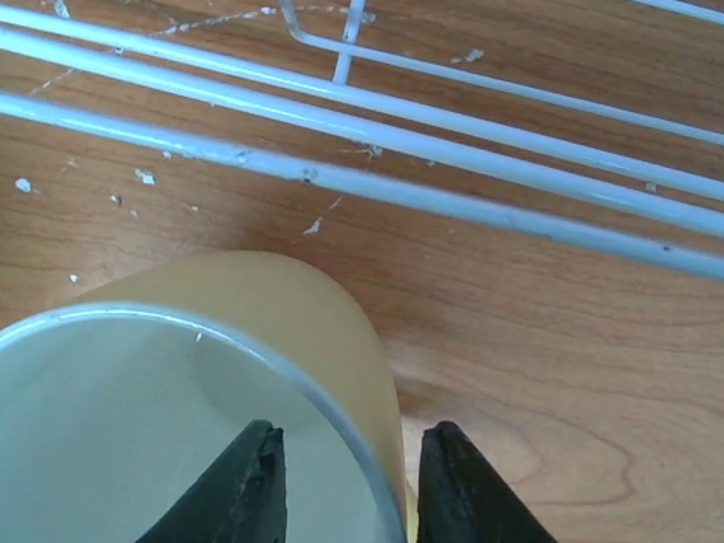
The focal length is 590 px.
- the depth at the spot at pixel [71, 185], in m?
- Approximately 0.183 m.
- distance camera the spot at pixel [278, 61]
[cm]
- Maybe 17.2 cm.
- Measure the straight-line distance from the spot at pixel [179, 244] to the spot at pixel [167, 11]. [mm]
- Looks like 70 mm.
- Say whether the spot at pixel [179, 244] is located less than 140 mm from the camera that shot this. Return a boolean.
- false
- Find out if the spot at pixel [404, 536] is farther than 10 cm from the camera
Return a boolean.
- false
